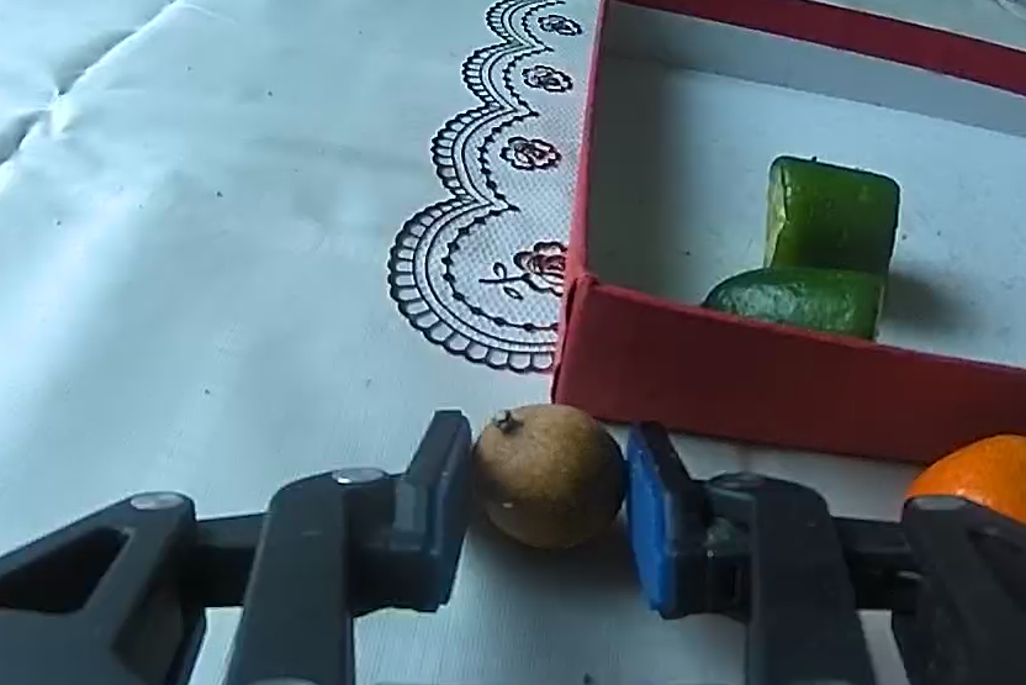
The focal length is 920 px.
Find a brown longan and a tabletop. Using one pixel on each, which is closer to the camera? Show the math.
Brown longan: at (549, 474), depth: about 14.2 cm
Tabletop: at (86, 175), depth: about 22.6 cm
Compare the depths: 14.2 < 22.6
Closer: brown longan
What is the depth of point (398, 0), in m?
0.352
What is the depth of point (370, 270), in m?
0.215
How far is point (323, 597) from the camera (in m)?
0.076
